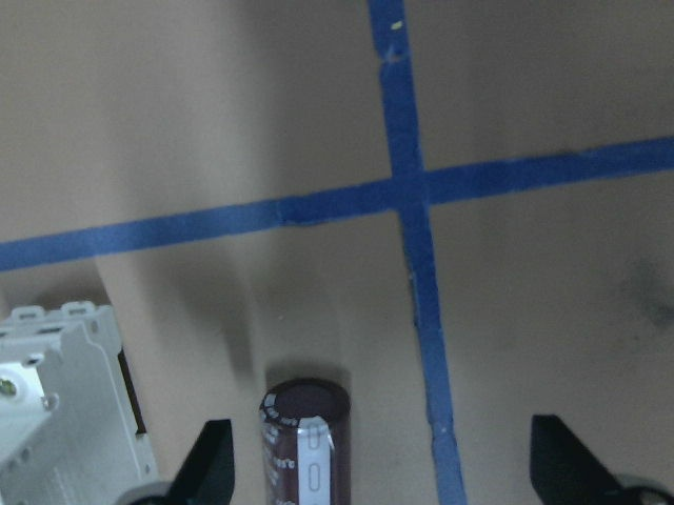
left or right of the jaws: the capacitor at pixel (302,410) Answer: Confirmed: left.
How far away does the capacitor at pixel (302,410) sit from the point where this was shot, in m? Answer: Roughly 0.158 m.
